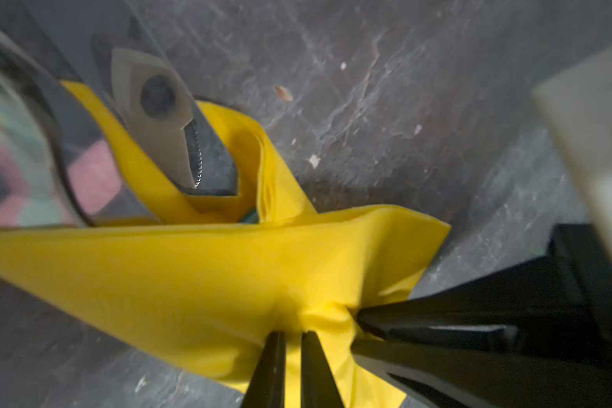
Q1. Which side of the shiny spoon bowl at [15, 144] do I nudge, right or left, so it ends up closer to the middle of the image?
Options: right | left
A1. left

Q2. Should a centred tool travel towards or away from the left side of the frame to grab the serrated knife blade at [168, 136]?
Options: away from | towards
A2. towards

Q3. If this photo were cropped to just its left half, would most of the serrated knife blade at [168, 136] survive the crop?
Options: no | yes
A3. yes

